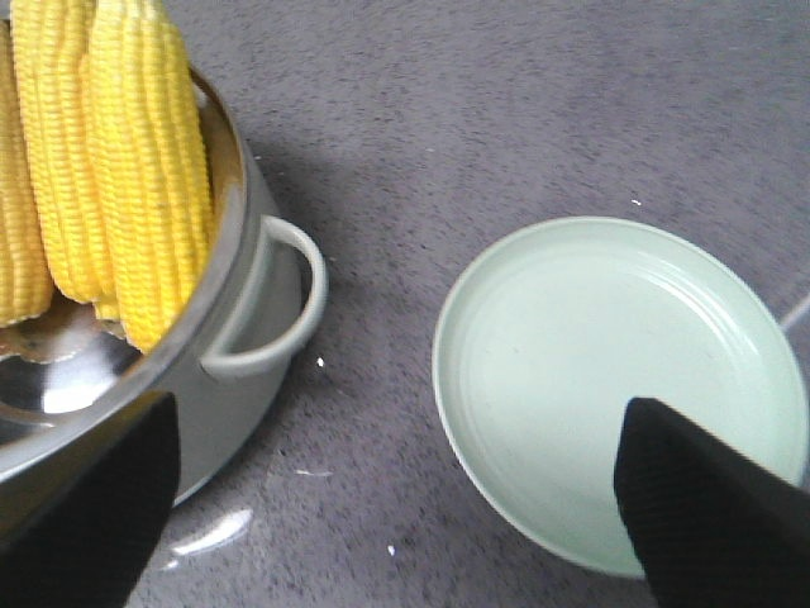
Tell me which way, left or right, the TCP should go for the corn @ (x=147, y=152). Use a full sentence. The corn @ (x=147, y=152) is positioned to the gripper's left.
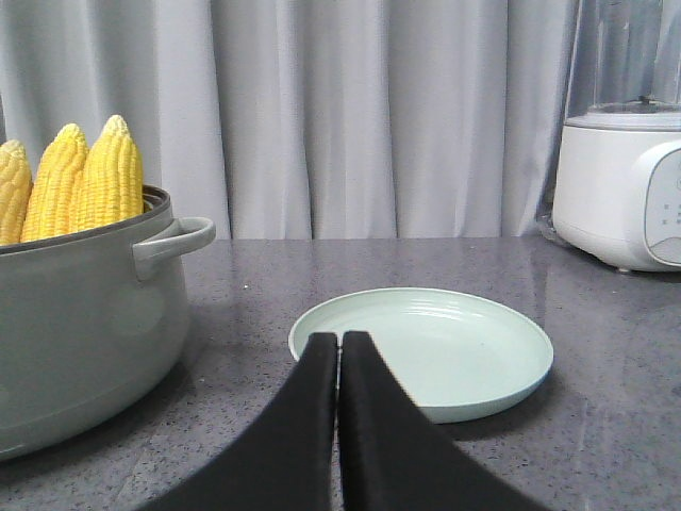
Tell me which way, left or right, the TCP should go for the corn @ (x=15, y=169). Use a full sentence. The corn @ (x=15, y=169) is positioned to the gripper's left.
